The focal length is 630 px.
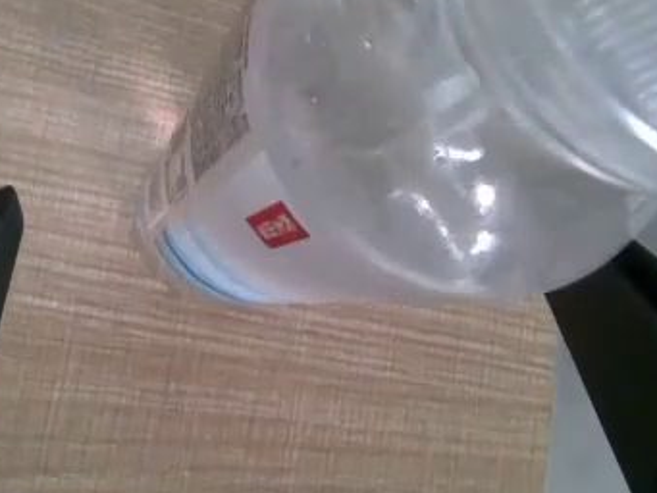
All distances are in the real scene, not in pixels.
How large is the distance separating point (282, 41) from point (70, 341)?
15.6 cm

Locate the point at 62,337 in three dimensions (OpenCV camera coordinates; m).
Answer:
(-0.087, 0.030, 0.195)

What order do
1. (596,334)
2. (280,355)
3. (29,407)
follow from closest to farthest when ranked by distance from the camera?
(596,334) < (29,407) < (280,355)

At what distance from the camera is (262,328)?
0.224 meters

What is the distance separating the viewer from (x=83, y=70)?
20.8 centimetres

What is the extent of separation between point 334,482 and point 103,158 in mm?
141

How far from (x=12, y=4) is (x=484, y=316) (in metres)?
0.212

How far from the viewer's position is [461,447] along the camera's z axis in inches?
10.00

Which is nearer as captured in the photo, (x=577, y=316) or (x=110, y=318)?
(x=577, y=316)

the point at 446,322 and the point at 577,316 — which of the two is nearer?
the point at 577,316

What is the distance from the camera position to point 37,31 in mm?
202

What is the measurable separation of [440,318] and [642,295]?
0.161m

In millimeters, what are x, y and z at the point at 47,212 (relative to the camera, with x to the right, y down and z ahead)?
(-93, -11, 198)

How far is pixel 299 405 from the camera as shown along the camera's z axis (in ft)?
0.745

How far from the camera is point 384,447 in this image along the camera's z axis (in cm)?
24.0

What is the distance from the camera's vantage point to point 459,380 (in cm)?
25.8

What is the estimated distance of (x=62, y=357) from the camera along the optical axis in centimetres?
19.5

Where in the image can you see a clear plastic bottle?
(409, 143)
